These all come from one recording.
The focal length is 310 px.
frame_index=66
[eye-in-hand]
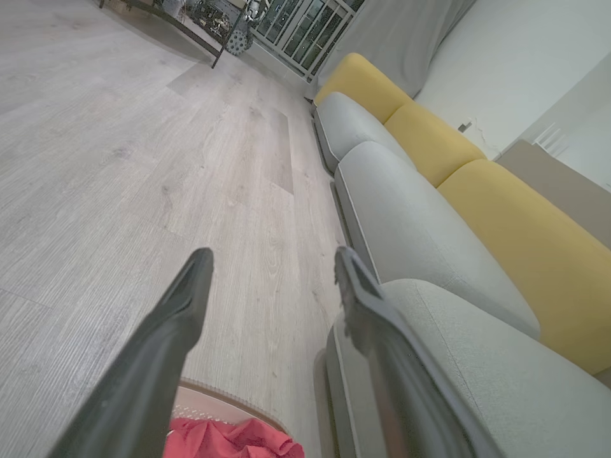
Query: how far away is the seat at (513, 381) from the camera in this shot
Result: 545 millimetres
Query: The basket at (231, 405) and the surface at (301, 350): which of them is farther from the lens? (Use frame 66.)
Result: the surface at (301, 350)
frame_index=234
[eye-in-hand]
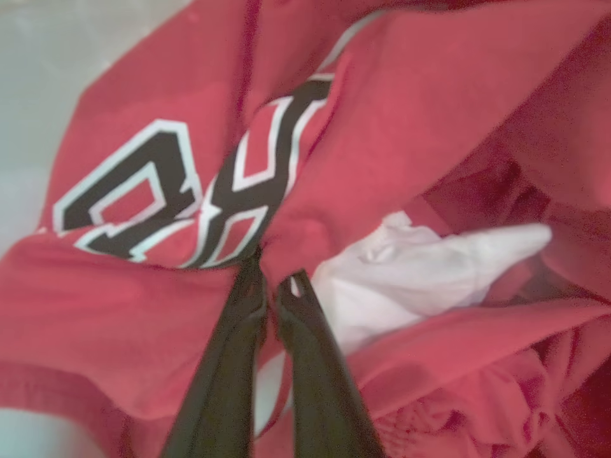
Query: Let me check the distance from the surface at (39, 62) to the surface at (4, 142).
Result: 43 millimetres
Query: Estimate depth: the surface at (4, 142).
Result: 136 millimetres
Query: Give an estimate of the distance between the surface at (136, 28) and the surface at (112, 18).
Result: 12 millimetres
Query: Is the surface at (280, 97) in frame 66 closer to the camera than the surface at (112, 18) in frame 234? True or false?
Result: false
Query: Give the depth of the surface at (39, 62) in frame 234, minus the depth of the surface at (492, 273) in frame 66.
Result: -994 millimetres
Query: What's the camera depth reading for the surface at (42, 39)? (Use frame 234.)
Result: 131 millimetres
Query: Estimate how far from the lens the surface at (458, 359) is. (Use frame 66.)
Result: 535 millimetres
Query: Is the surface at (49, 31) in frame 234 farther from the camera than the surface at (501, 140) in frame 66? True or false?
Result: false
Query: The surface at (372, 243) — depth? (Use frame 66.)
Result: 1240 millimetres
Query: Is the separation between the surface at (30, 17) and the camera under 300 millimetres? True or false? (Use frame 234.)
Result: true
